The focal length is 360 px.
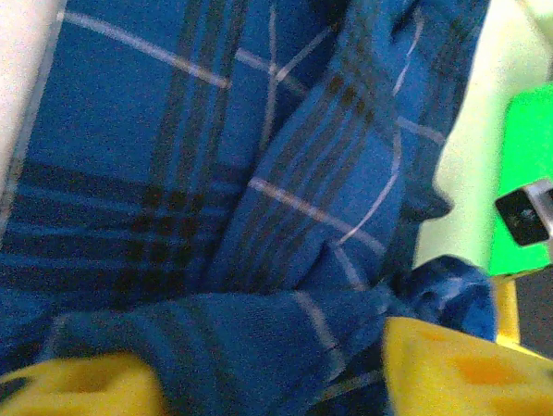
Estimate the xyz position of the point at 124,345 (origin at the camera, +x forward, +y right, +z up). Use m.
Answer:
(0.075, -0.031, -0.028)

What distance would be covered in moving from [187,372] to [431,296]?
0.192 metres

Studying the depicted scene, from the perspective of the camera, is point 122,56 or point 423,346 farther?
point 122,56

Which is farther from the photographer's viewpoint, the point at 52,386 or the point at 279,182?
the point at 279,182

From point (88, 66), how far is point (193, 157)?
4.7 cm

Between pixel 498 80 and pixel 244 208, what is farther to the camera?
pixel 498 80

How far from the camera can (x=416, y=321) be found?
0.282 feet

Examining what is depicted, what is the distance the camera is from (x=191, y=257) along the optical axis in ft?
0.492

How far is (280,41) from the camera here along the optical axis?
168 mm

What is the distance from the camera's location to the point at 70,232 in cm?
12.1

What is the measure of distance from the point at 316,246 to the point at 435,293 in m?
0.100

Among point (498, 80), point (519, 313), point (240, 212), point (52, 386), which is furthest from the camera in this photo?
point (498, 80)

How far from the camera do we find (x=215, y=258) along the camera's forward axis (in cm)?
15.3

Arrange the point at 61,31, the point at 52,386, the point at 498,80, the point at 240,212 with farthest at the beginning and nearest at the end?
the point at 498,80 > the point at 240,212 > the point at 61,31 > the point at 52,386

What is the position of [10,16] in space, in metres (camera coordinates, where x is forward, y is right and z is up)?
(0.106, -0.078, 0.056)

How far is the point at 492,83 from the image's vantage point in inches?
14.95

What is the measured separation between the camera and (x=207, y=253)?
0.156 m

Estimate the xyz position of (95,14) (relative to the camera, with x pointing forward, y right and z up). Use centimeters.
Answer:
(11.9, -6.0, 6.4)

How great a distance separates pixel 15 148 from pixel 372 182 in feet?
0.483

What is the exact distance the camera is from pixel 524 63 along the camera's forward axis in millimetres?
445

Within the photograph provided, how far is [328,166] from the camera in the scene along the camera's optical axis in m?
0.166

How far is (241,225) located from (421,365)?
0.098 meters

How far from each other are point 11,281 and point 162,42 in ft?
0.311
